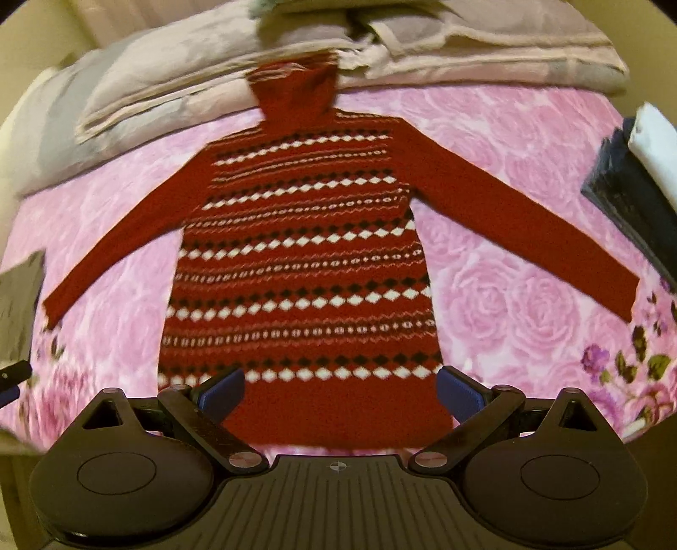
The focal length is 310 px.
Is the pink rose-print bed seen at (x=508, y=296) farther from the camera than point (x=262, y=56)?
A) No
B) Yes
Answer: A) No
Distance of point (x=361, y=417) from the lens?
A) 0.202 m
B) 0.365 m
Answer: B) 0.365 m
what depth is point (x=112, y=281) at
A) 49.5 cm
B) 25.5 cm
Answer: A) 49.5 cm
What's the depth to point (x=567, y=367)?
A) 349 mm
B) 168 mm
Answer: A) 349 mm
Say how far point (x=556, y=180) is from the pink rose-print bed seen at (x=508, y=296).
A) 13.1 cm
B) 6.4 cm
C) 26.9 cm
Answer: C) 26.9 cm
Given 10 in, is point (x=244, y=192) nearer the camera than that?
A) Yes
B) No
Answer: B) No
